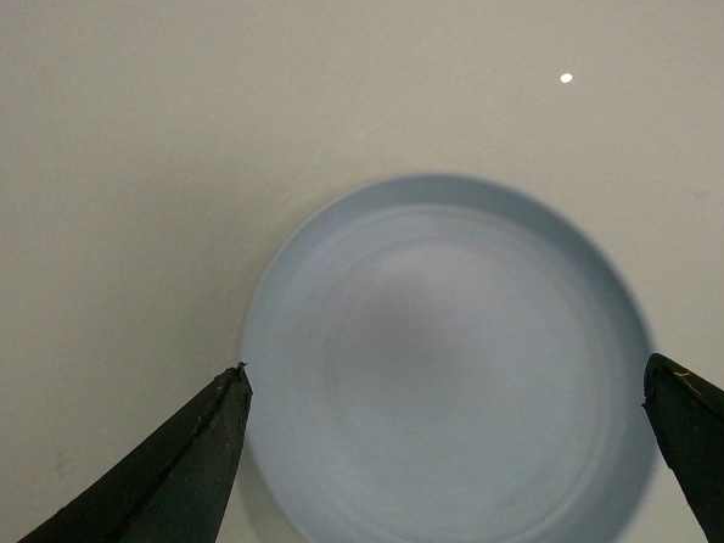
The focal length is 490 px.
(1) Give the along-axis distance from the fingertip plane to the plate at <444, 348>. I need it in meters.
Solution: 0.113 meters
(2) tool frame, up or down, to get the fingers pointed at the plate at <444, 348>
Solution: Down
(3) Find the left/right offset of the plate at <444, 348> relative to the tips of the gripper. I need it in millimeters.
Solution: Right: 19 millimeters
